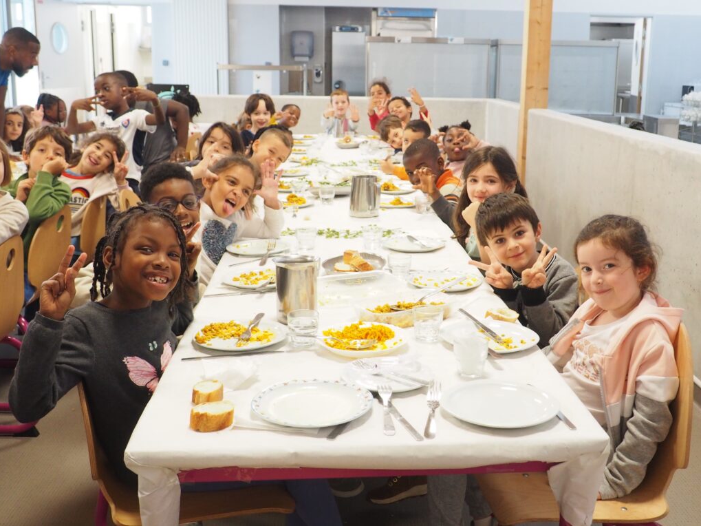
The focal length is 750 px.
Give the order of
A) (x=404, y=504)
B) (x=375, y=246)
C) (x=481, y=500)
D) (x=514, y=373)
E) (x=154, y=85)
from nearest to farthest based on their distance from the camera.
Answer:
1. (x=514, y=373)
2. (x=481, y=500)
3. (x=404, y=504)
4. (x=375, y=246)
5. (x=154, y=85)

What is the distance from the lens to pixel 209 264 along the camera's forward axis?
105 inches

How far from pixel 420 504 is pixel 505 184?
1331 millimetres

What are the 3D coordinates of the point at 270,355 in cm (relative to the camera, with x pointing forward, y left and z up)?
(172, 18, -21)

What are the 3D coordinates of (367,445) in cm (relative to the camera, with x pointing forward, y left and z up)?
(129, -3, -31)

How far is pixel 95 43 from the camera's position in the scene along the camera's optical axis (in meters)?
14.3

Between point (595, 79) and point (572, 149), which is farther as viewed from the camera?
point (595, 79)

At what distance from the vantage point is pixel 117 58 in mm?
15045

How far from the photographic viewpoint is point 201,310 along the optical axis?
2.04 m

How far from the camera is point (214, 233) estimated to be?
9.03 feet

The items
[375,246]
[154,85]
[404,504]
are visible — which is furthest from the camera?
[154,85]

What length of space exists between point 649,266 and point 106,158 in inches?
108

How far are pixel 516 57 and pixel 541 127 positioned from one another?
3892 mm

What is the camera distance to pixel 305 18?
1116 cm

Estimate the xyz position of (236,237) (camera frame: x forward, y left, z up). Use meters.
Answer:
(2.93, 0.45, 0.10)

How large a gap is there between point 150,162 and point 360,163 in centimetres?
150

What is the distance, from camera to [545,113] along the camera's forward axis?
17.7ft

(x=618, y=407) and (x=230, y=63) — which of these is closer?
(x=618, y=407)

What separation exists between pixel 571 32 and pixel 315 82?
12.7ft

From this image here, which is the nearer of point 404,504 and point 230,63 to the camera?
point 404,504

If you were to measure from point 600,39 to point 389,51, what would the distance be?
459 centimetres

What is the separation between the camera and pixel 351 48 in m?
10.9

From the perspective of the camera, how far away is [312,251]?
2701mm
